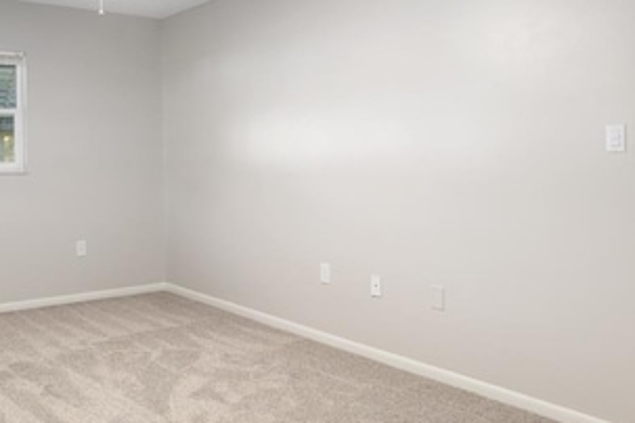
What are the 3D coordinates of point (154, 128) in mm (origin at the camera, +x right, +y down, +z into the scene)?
(-1444, -731, 5630)

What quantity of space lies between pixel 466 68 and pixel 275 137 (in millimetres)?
1528

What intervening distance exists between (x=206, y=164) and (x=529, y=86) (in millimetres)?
2716

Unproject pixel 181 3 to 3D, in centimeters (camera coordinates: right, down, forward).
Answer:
(-108, -167, 505)

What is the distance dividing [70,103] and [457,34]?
3126 millimetres

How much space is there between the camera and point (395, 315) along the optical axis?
3.95 meters

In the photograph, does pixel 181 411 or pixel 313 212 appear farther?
pixel 313 212

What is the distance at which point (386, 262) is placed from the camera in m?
3.97

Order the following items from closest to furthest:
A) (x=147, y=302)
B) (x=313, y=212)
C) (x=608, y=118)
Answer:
1. (x=608, y=118)
2. (x=313, y=212)
3. (x=147, y=302)

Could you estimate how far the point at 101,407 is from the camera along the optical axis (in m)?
3.11

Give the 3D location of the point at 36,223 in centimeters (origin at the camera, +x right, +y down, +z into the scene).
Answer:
(-223, 10, 495)

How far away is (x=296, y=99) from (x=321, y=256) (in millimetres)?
1045

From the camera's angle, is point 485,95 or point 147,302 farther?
point 147,302

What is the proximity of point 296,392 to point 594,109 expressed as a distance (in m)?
1.90

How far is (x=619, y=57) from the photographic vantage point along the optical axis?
299 centimetres

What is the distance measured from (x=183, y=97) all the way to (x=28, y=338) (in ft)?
7.67

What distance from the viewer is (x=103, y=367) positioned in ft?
12.0

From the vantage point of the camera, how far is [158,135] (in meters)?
5.66

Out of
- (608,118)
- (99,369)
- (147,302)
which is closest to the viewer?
(608,118)

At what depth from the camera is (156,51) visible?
18.3ft

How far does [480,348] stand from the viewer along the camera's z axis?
3.57 m

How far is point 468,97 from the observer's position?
11.5 feet

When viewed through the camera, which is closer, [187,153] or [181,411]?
[181,411]
